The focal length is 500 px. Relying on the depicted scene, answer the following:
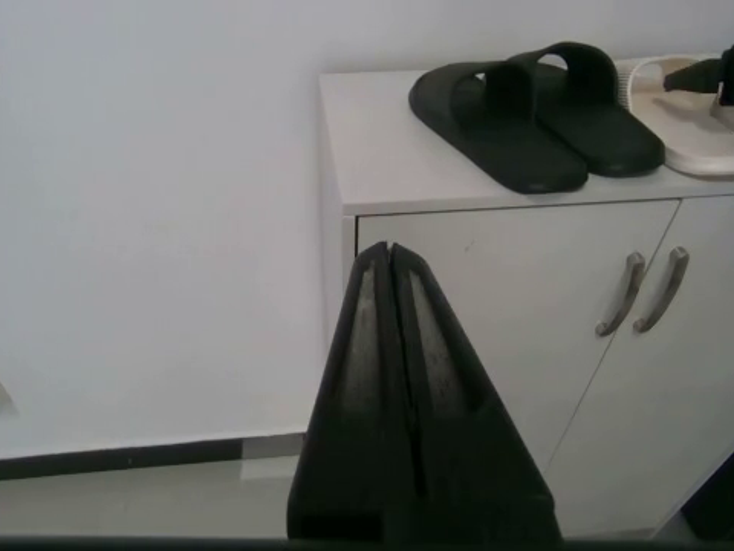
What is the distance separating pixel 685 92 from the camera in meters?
0.354

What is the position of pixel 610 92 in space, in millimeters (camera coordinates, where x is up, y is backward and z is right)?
(119, -331, 159)

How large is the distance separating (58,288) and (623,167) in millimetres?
523

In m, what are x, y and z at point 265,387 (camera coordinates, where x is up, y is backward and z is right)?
(-0.148, -0.653, -0.135)

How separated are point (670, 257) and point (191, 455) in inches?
25.61

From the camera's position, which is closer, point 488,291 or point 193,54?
point 488,291

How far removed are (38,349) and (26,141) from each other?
10.20 inches

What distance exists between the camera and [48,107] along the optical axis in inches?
15.84

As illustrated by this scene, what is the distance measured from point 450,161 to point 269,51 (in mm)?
211

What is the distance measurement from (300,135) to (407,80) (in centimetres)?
10.8

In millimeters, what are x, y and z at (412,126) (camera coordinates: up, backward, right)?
(97, -326, 29)

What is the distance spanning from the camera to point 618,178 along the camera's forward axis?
28.5 cm

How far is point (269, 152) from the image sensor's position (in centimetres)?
45.6

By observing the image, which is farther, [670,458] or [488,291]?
[670,458]

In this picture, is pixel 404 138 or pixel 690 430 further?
pixel 690 430

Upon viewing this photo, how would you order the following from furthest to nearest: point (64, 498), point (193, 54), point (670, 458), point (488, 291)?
1. point (64, 498)
2. point (670, 458)
3. point (193, 54)
4. point (488, 291)

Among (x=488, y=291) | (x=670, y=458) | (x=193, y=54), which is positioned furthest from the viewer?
(x=670, y=458)

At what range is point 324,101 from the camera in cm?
35.9

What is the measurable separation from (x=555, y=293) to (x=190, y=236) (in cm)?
34.9

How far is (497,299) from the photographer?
310 mm

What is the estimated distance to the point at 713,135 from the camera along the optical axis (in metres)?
0.311

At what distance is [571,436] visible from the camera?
449 mm

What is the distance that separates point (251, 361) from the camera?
617mm
